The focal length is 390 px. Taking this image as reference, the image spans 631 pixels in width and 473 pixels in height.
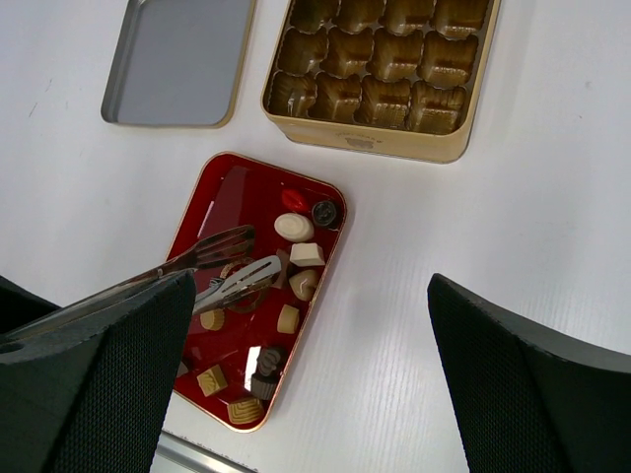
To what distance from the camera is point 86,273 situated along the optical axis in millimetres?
456

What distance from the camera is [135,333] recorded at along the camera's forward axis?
103 millimetres

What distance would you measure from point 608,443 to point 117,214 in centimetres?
48.8

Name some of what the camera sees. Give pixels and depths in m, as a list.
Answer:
- tray (280, 331): 0.348 m

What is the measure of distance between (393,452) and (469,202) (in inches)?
8.63

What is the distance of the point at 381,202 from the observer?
0.354m

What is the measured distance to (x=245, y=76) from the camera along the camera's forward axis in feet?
1.398

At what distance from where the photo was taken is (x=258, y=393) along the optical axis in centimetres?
34.4

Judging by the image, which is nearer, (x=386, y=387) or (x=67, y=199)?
(x=386, y=387)

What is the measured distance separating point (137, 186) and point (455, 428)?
41.1 centimetres

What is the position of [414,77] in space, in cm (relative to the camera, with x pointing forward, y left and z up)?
(31.8, -8.1, 13.2)

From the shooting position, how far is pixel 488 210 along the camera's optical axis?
323 millimetres

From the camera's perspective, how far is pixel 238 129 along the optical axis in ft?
1.371

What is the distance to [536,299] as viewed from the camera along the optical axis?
30.1cm

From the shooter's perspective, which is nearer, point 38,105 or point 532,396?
point 532,396

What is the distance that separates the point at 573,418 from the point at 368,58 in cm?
35.3

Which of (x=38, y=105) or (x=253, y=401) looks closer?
(x=253, y=401)

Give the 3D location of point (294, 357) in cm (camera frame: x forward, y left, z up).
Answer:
(35.7, 2.1, -11.2)
